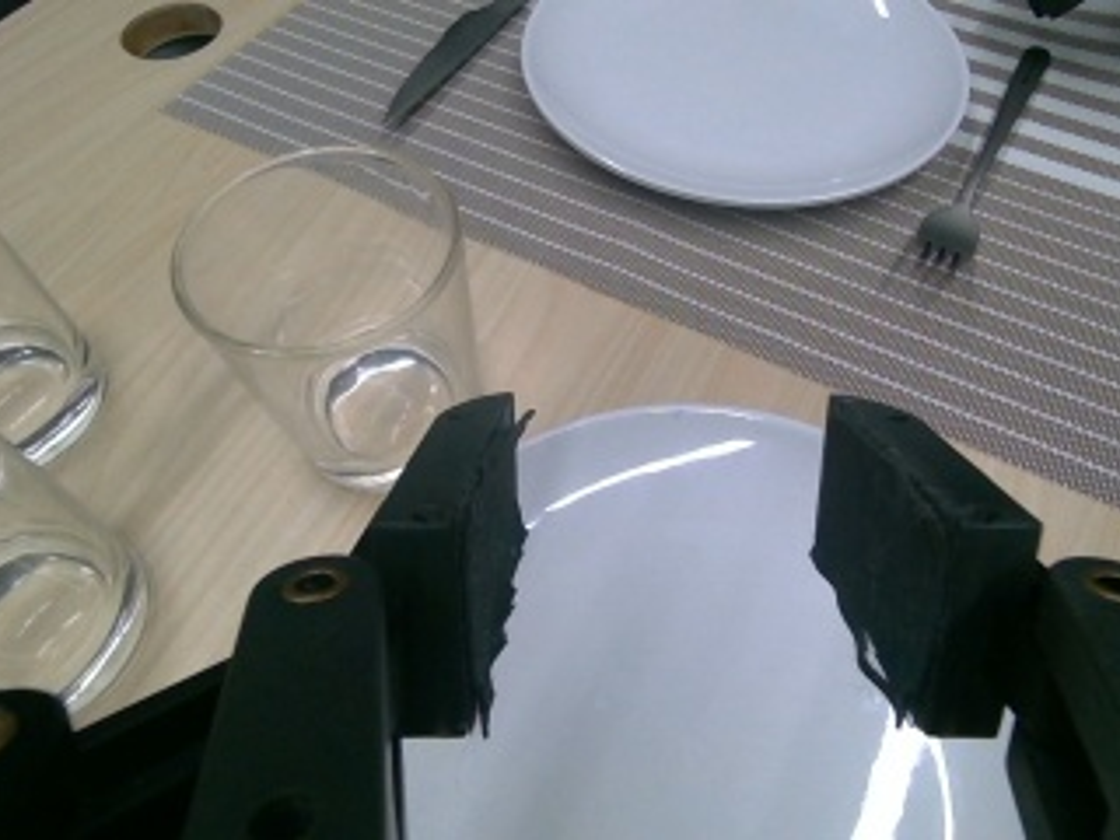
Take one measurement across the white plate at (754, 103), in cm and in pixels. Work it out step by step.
Actual size ~ 18.6 cm
Opposite edges: (537, 103), (964, 103)
Apparent size = 964 - 537 = 427 px
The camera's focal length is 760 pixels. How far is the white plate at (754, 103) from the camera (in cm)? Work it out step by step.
Distance = focal length * actual size / apparent size = 760 * 18.6 / 427 = 33.1 cm
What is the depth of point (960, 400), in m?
0.271
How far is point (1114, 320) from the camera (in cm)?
28.9
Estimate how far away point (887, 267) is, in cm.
30.3
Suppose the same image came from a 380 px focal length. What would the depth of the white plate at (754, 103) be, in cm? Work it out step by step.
Distance = focal length * actual size / apparent size = 380 * 18.6 / 427 = 16.6 cm
